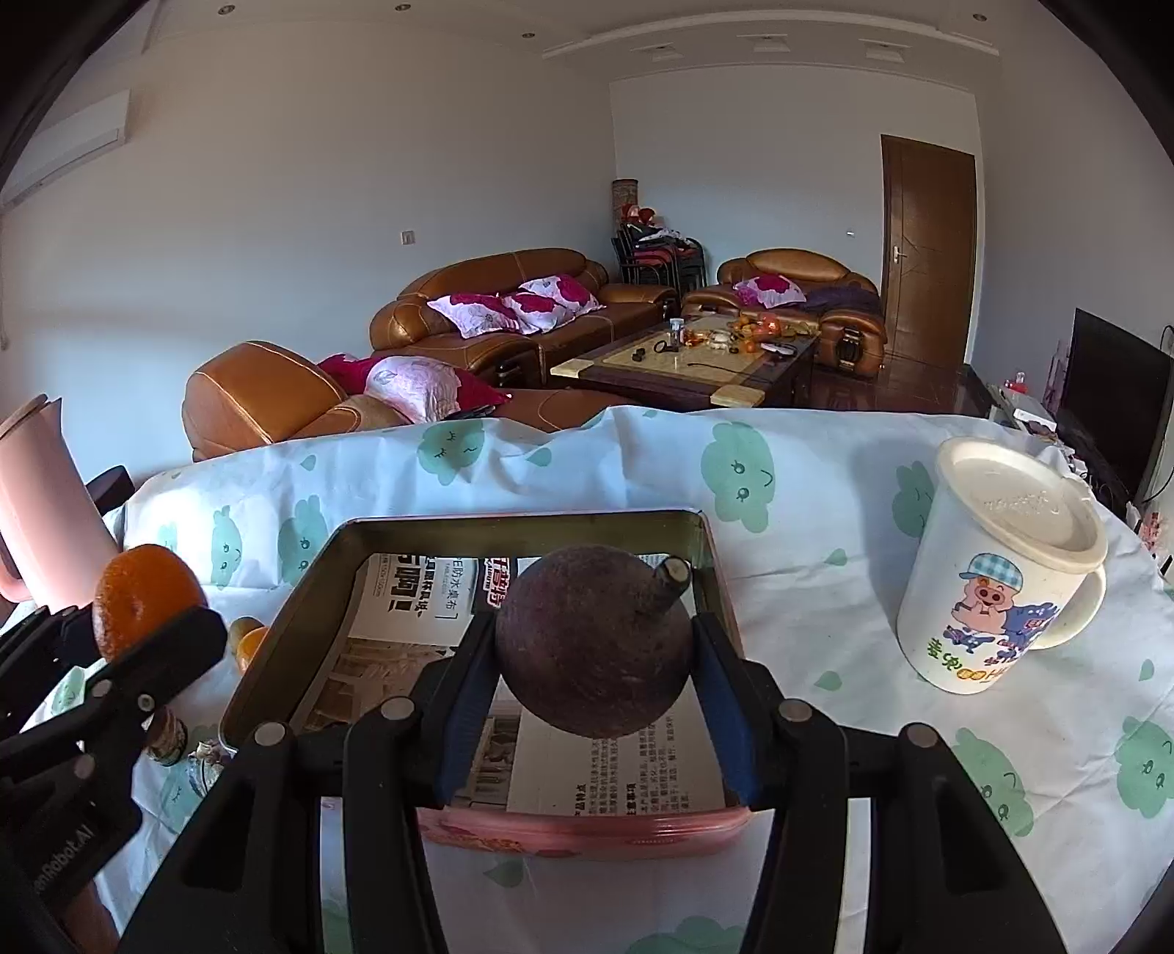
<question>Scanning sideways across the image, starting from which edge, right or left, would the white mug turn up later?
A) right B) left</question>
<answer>B)</answer>
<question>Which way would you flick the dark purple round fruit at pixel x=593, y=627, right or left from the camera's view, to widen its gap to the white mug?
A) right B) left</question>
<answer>B)</answer>
